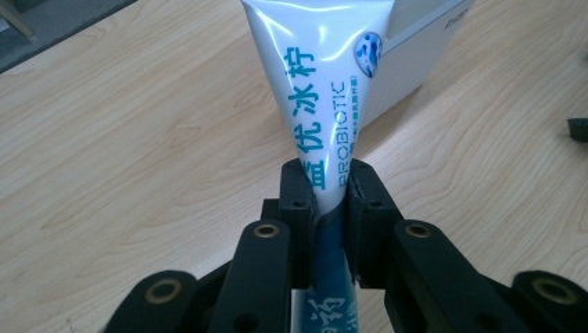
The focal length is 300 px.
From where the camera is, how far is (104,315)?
9.03 inches

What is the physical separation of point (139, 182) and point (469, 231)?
28.3 cm

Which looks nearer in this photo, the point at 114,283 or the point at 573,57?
the point at 114,283

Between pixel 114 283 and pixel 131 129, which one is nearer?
pixel 114 283

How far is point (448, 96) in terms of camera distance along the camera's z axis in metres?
0.285

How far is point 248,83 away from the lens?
29.8 cm

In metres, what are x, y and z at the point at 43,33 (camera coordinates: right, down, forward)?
(-0.923, -0.489, 1.100)

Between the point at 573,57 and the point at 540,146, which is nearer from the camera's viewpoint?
the point at 540,146

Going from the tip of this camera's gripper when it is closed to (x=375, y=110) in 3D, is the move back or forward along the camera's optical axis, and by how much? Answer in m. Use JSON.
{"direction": "forward", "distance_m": 0.138}

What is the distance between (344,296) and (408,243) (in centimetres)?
3.1

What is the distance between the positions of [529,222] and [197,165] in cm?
28.3

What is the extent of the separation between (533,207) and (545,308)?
0.811ft

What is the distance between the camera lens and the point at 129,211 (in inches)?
10.17

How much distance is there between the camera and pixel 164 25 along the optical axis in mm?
327

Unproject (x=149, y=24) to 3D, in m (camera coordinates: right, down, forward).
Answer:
(-0.160, -0.157, 0.329)

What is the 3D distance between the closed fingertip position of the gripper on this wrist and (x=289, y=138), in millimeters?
168

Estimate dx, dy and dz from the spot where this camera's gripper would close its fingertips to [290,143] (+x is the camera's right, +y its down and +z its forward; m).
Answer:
(-0.013, -0.029, 0.162)

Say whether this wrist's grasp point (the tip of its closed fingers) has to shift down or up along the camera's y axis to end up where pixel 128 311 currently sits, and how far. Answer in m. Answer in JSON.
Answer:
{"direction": "down", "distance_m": 0.018}

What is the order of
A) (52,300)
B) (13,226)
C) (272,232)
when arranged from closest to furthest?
(272,232)
(52,300)
(13,226)

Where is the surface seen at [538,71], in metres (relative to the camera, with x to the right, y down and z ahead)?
(0.241, -0.094, 0.294)

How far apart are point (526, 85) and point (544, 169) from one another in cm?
8.7

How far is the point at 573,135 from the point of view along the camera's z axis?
261mm

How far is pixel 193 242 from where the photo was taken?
0.814 ft

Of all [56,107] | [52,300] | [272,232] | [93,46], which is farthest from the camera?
[93,46]

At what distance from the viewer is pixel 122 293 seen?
235 millimetres

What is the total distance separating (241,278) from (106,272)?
0.789 feet

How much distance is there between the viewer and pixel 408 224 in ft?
0.245
